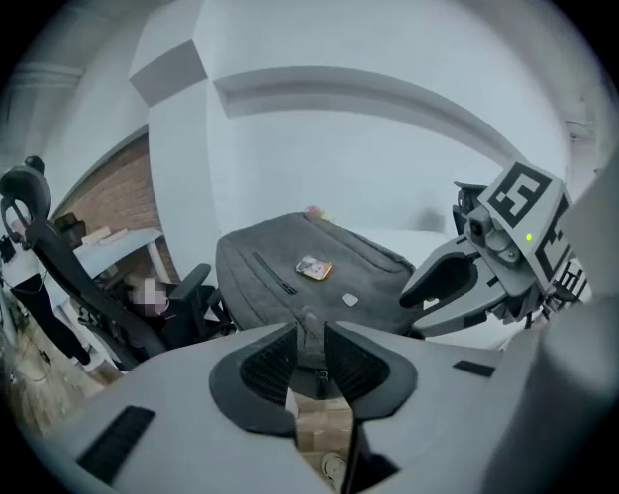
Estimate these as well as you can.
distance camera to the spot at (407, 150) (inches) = 25.8
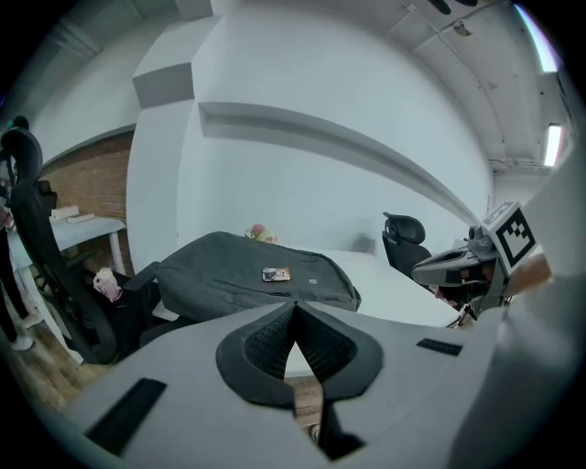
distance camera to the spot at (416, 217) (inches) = 42.1
